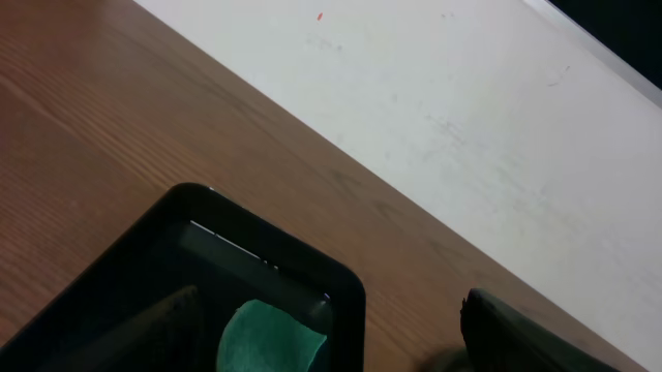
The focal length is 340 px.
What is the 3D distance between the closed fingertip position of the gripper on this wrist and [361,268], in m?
0.310

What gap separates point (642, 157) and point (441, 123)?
0.320 metres

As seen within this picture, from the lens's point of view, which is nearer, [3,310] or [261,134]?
[3,310]

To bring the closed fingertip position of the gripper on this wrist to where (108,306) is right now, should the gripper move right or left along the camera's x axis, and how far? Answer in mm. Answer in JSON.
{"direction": "left", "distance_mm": 144}

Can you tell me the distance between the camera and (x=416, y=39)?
517 mm

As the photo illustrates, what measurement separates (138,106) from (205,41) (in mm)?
259

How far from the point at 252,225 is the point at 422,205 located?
416 millimetres

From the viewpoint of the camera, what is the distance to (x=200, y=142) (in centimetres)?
40.0

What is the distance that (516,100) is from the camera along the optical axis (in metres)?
0.527

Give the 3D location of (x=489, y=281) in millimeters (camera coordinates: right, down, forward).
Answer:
(264, 162, 566)

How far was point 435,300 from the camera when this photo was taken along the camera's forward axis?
43.6 cm

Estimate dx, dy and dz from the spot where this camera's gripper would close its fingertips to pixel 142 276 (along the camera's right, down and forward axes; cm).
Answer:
(-13.7, 3.1, 14.5)

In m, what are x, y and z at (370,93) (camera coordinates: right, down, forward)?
(0.062, -0.156, 0.565)

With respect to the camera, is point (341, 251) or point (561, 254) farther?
point (561, 254)

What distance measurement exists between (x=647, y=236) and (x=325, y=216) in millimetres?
582

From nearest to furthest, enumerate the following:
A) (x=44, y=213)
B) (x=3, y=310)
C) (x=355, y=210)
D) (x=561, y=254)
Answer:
(x=3, y=310) < (x=44, y=213) < (x=355, y=210) < (x=561, y=254)

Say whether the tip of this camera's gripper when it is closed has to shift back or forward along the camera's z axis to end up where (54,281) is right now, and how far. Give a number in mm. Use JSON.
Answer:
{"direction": "forward", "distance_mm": 115}

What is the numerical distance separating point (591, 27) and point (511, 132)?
0.178 meters

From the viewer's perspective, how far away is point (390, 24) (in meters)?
0.515

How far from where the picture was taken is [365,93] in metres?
0.566

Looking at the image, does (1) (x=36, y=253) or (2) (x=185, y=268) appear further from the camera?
(2) (x=185, y=268)

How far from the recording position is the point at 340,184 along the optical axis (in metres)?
0.520

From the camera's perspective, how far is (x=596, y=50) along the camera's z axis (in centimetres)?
48.6

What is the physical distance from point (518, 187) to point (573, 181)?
0.086 m

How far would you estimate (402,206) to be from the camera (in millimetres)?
592

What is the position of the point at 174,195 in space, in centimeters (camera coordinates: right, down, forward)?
(-12.5, 0.8, 26.3)

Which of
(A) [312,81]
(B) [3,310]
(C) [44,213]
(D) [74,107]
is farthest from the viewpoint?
(A) [312,81]
